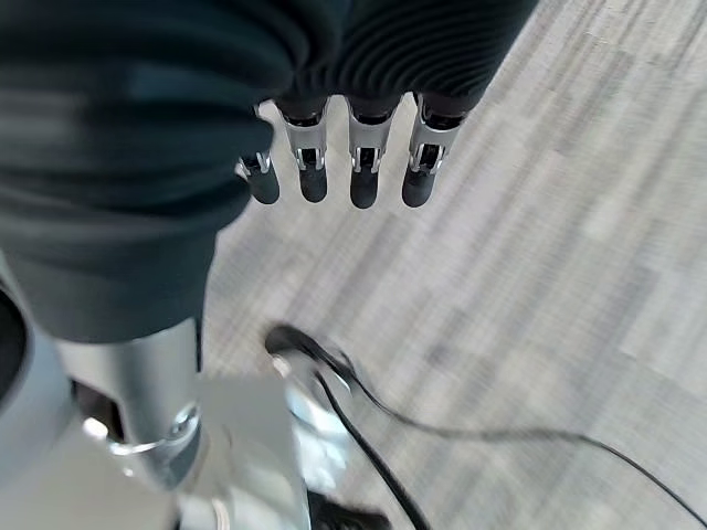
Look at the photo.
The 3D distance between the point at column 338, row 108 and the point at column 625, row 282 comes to 58.2 cm.
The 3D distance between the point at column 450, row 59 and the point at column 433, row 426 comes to 61.5 cm.
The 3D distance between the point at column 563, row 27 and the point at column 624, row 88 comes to 15.6 cm.
